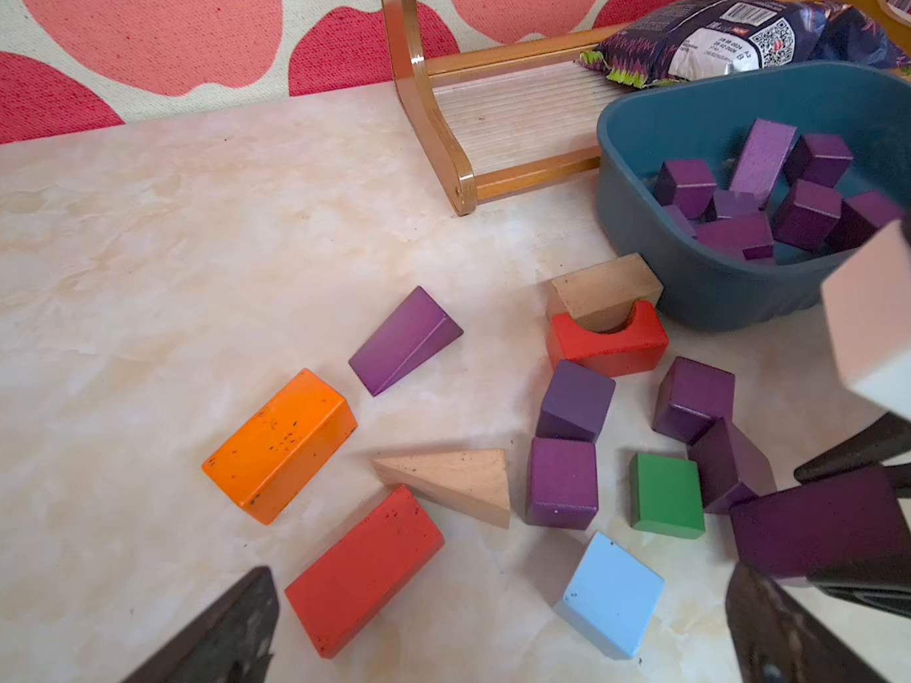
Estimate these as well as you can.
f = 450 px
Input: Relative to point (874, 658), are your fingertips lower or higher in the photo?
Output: The fingertips are higher in the photo.
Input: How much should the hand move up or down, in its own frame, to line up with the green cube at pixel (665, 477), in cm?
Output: It's 6.3 centimetres down.
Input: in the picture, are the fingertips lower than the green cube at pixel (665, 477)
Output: Yes.
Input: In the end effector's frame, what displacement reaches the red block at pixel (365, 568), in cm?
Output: Move the gripper 5.4 centimetres left, 7.7 centimetres down and 6.1 centimetres forward.
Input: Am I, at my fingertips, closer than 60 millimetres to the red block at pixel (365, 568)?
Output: No.
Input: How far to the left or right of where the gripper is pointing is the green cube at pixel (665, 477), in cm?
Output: Best guess: 7.9 centimetres right.
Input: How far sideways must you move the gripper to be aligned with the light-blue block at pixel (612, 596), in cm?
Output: It comes to 4.4 centimetres right.
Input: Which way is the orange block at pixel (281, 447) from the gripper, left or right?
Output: Going by the photo, left.
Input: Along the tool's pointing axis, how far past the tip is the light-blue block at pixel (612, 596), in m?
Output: 0.045 metres or so.
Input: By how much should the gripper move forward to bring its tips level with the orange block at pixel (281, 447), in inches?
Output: Close to 3.7 inches.
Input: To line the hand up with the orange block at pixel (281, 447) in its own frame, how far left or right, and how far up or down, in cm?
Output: You'd move 9.6 centimetres left and 4.5 centimetres down.
